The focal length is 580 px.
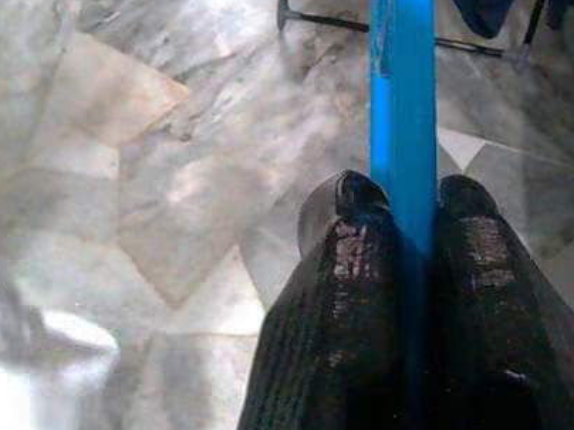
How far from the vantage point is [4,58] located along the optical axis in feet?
3.945

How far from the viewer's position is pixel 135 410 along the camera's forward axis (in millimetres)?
807

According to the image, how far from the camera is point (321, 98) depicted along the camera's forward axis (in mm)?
1150

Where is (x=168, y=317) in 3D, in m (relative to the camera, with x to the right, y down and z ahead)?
(-0.172, 0.149, 0.881)

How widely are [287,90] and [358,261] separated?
44.35 inches

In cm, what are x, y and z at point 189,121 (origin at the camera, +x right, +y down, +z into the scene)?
(-18.2, -17.9, 110.8)

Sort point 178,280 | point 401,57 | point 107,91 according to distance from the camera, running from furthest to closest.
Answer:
point 107,91 > point 178,280 > point 401,57

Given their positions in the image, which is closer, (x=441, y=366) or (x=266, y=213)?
(x=441, y=366)

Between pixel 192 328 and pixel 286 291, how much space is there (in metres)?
0.828

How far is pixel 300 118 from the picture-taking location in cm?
111.4

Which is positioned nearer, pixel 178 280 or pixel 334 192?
pixel 334 192

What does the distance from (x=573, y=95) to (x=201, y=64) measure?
79.6cm

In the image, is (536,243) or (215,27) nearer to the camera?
(536,243)

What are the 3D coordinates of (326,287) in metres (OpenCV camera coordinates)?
(0.004, 0.008, 0.065)

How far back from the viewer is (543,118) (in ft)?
3.710

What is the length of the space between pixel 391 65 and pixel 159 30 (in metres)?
1.278

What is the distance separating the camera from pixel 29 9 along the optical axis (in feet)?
4.279

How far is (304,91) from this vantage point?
3.810 feet

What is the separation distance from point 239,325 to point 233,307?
0.031m

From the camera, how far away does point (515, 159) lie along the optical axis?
3.495ft

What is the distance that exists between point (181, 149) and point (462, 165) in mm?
523

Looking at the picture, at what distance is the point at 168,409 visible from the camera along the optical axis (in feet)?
2.651

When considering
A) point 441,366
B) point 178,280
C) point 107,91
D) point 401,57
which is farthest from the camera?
point 107,91
